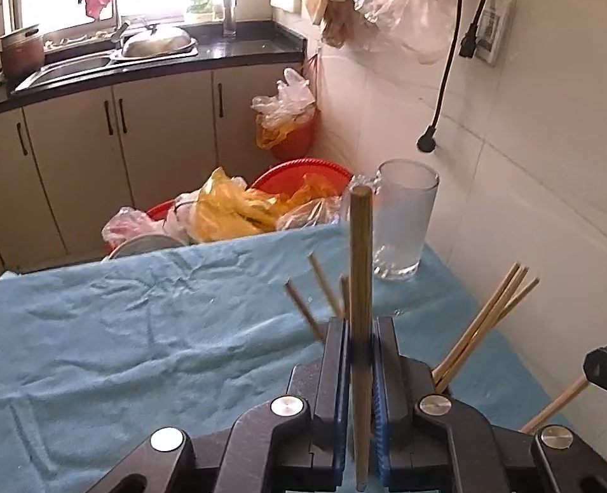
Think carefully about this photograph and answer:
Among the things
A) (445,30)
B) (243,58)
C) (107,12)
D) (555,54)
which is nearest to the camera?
(555,54)

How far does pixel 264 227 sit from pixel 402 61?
1.589 feet

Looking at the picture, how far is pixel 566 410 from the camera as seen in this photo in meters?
0.48

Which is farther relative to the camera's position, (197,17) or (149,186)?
(197,17)

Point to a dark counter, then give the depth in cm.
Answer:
(109, 77), 114.6 cm

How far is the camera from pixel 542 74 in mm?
421

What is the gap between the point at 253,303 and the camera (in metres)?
0.50

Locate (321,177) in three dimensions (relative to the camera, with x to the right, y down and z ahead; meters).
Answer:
(0.045, -0.174, 0.978)

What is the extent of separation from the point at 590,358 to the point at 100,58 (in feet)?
5.77

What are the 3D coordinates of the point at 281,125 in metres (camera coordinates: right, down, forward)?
(-0.078, -0.388, 1.221)

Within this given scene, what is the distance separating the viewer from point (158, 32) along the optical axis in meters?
1.30

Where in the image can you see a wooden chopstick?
(360,249)

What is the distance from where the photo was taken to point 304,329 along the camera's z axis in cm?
46.4

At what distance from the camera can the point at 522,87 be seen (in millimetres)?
465

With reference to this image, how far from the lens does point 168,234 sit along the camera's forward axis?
883 millimetres

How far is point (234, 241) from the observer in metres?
0.59

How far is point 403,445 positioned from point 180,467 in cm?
4.4

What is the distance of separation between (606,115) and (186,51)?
54.30 inches
